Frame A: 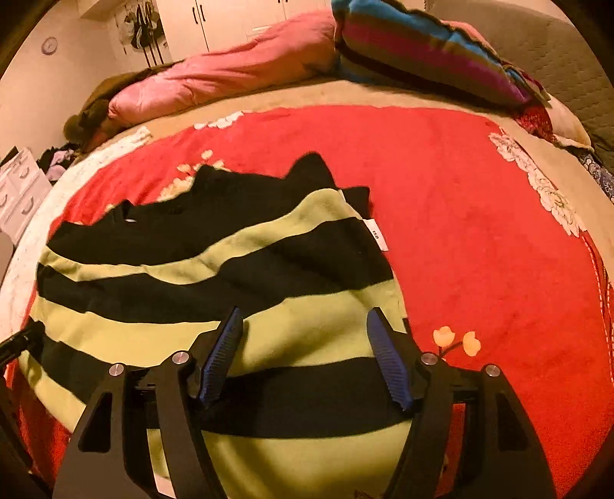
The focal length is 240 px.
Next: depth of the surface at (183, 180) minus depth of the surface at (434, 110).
-5.9 cm
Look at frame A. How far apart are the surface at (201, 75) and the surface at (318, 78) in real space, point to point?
34.4 cm
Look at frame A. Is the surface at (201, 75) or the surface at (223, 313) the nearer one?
The surface at (223, 313)
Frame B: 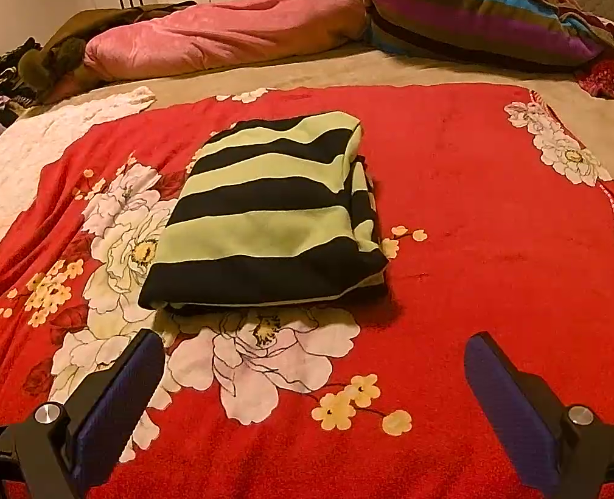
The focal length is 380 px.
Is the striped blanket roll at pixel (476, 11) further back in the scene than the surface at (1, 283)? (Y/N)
Y
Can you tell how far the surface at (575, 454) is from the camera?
5.2 cm
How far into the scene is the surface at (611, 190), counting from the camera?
34.0 cm
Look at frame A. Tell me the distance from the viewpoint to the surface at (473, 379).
6.3 cm
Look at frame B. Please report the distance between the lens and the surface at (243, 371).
25.9 cm
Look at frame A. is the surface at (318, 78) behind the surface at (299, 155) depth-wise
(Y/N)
Y
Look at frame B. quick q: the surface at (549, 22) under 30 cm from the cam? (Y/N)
N
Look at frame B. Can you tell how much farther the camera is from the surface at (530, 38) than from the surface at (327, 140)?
21.1 cm
